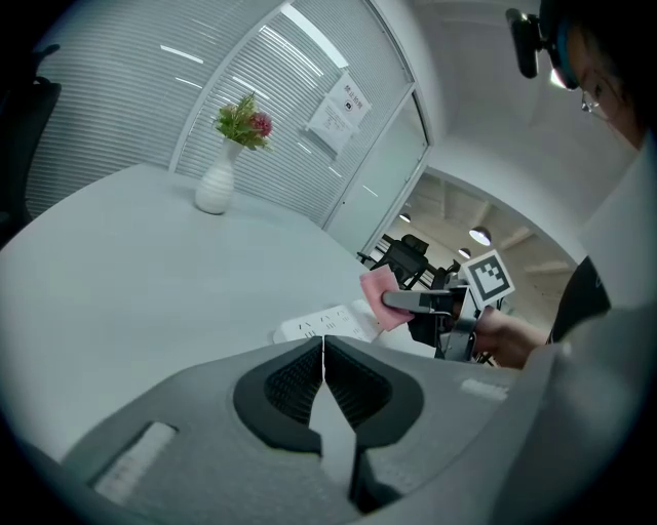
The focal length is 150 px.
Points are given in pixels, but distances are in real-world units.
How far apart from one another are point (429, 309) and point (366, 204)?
1596mm

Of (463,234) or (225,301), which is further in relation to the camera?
(463,234)

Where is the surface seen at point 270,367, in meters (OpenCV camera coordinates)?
(-0.026, 0.050, 0.062)

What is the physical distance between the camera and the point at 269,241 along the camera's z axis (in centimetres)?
41.5

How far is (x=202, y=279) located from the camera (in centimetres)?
18.8

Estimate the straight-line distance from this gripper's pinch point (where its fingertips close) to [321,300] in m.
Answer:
0.204

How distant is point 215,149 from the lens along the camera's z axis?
54.3 centimetres

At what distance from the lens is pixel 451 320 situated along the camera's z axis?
0.603ft

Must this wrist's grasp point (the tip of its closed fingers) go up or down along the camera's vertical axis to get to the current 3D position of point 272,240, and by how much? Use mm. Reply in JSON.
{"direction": "up", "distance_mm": 112}

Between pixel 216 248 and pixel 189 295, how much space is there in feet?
0.434

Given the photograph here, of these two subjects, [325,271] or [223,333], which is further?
[325,271]

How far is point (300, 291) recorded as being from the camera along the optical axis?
0.298 metres

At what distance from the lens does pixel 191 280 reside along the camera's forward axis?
0.174 metres

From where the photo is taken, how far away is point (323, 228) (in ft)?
4.416

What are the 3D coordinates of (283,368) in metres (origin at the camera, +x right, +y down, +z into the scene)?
(-0.021, 0.052, 0.064)

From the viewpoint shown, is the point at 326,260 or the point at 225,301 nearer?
the point at 225,301

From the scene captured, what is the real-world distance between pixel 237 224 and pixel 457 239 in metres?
5.380

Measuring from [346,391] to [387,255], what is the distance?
208.2 centimetres

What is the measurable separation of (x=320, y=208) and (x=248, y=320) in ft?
3.717

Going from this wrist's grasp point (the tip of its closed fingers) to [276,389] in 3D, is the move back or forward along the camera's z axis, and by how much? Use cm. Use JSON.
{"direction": "back", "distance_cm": 5.4}

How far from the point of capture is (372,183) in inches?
57.59

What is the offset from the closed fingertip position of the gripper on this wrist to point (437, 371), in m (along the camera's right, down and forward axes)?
(0.041, -0.004, -0.059)

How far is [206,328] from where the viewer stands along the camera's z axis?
138mm

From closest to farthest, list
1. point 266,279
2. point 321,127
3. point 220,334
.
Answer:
1. point 220,334
2. point 266,279
3. point 321,127

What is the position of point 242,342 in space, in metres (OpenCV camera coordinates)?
(-0.095, 0.094, 0.151)

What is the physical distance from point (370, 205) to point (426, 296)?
5.351 ft

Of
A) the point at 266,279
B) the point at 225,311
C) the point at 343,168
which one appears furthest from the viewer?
the point at 343,168
